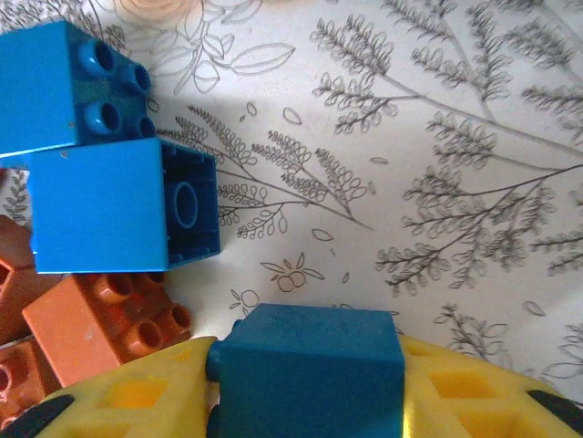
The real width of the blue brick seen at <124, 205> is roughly 0.03 m.
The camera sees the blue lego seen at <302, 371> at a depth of 0.07 m.
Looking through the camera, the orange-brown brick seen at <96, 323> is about 0.09 m away.
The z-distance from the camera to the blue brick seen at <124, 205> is 0.09 m.
